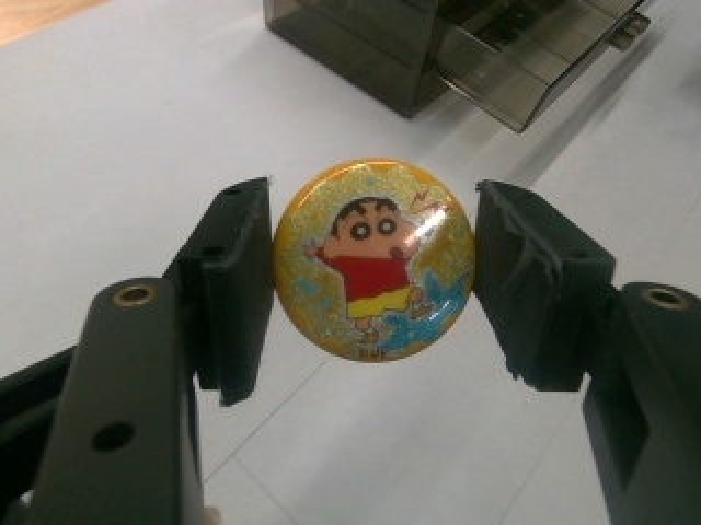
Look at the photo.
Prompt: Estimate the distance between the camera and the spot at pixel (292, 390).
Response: roughly 20.1cm

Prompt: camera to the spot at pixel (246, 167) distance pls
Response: roughly 26.7cm

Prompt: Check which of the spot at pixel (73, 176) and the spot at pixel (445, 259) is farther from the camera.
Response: the spot at pixel (73, 176)

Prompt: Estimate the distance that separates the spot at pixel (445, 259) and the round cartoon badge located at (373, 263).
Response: roughly 1.4cm

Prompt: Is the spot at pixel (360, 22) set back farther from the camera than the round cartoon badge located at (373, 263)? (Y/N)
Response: Y

